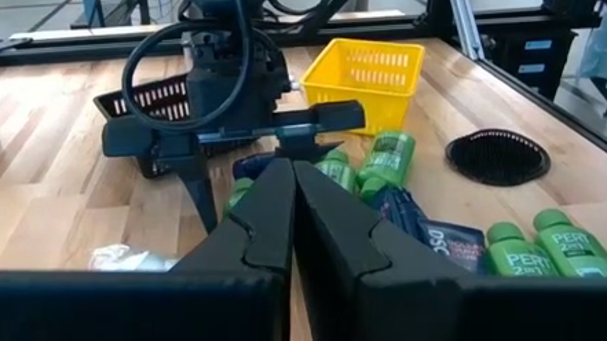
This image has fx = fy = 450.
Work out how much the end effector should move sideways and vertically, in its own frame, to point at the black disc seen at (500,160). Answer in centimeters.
Shift 21.7 cm right and 12.7 cm down.
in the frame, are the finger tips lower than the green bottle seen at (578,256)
No.
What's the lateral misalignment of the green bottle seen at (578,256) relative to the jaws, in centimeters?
19.3 cm right, roughly.
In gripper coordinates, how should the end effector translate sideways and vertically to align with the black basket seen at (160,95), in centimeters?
Go 11.3 cm left and 9.5 cm down.
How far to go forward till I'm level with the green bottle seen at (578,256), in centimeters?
Roughly 13.3 cm.
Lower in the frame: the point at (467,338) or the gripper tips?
The point at (467,338) is lower in the frame.
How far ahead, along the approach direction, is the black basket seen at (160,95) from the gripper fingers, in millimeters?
Estimated 369 mm.
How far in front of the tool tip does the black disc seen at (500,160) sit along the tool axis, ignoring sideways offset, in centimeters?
27.4 cm along the approach axis.
